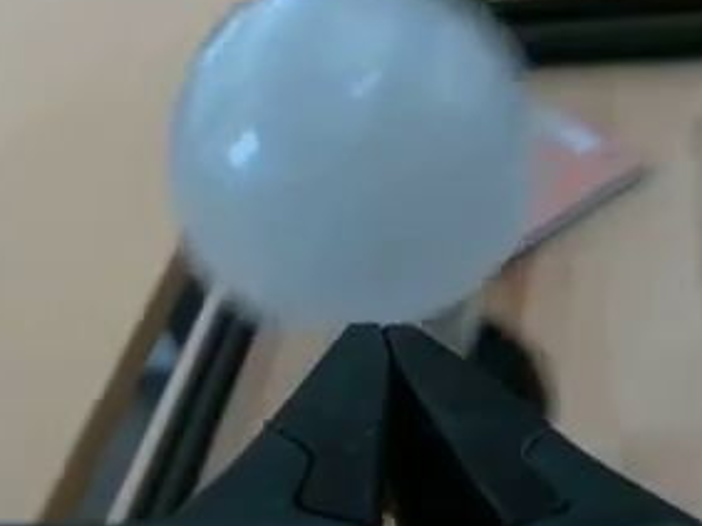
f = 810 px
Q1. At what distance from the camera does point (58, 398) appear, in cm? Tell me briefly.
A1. From the lens, point (58, 398) is about 46 cm away.

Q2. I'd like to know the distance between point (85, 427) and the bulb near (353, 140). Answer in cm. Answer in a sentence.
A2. A string stretched from point (85, 427) to the bulb near (353, 140) would measure 37 cm.

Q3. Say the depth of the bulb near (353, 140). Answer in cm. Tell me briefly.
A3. The bulb near (353, 140) is at a depth of 13 cm.

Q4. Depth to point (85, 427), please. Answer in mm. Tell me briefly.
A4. The distance between the lens and point (85, 427) is 444 mm.

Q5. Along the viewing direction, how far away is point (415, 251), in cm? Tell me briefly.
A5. Along the camera's viewing axis, point (415, 251) is 13 cm out.

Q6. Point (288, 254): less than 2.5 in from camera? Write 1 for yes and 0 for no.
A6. 0

